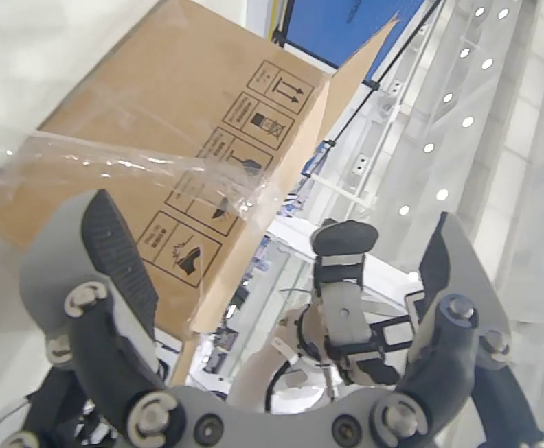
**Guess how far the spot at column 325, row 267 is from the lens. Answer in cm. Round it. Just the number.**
30

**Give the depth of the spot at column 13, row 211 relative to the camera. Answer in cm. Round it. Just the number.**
20

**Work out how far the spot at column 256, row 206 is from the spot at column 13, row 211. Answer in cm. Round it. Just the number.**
15

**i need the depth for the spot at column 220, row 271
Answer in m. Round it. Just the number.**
0.22

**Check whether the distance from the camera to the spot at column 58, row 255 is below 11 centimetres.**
yep

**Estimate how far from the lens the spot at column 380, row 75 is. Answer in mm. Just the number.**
3044

